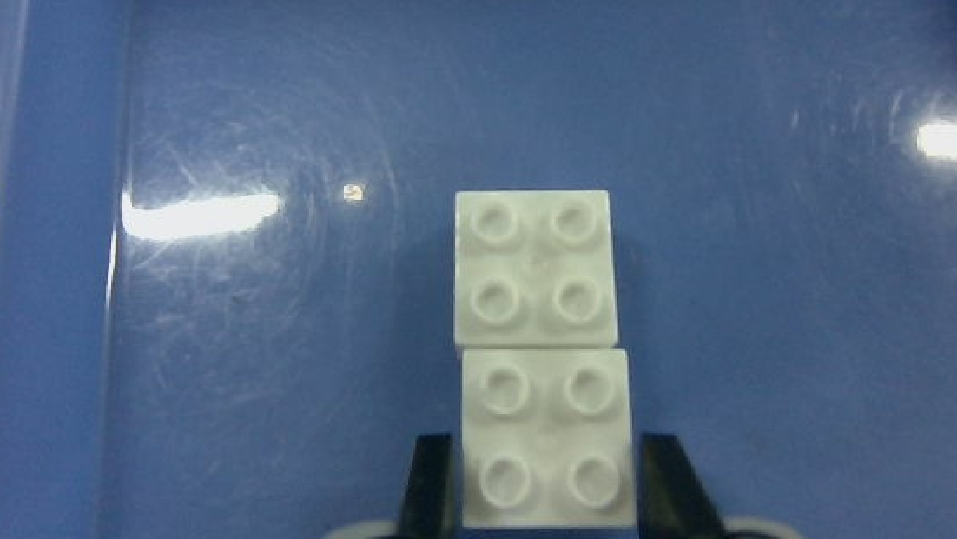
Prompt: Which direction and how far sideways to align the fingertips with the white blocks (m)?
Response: Left by 0.002 m.

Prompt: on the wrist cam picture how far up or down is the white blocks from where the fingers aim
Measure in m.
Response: Up by 0.037 m.

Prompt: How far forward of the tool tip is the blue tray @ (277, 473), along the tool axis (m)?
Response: 0.009 m.

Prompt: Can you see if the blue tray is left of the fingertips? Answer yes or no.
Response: Yes.

